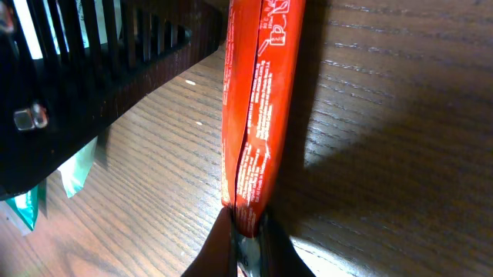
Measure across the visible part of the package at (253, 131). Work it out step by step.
Real span ≈ 2.1 cm
Opposite edges: (222, 127), (284, 135)
Span in pixels = √((284 − 222)² + (135 − 127)²) = 63 px
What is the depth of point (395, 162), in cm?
7.4
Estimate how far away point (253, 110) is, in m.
0.077
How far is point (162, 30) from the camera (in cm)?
7.4
